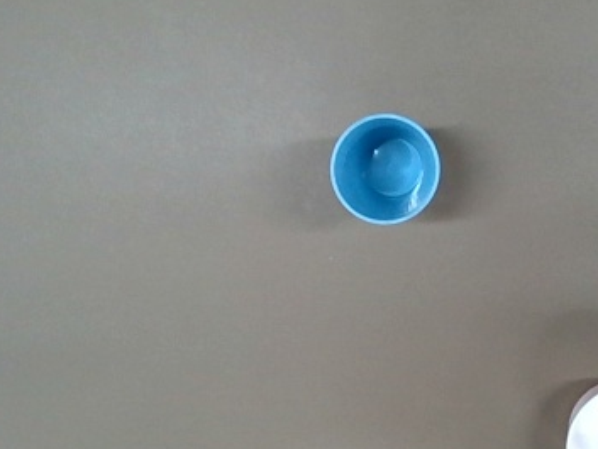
Measure the width of the blue cup at pixel <385, 163> from the image. Tell me briefly.
Answer:
Measured across, the blue cup at pixel <385, 163> comes to 3.5 in.
How far from the camera would you say the blue cup at pixel <385, 163> is? Tell me briefly.
Answer:
From the viewpoint of this photo, the blue cup at pixel <385, 163> is 23.3 in away.
